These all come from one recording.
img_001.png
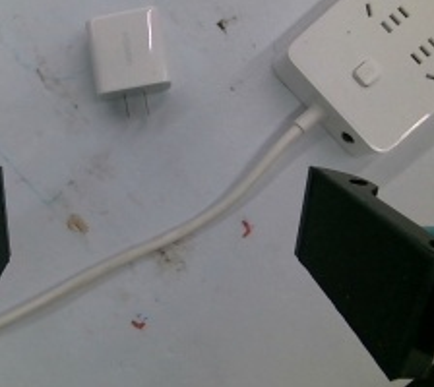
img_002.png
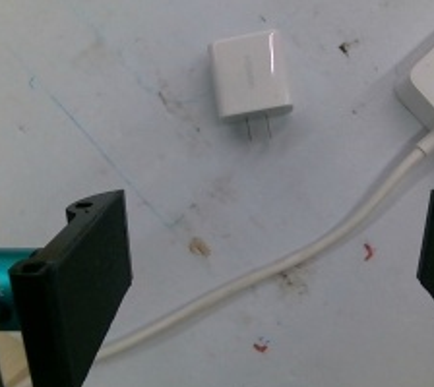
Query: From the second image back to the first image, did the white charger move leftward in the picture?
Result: yes
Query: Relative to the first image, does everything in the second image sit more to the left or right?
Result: right
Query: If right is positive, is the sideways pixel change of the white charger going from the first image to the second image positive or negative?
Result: positive
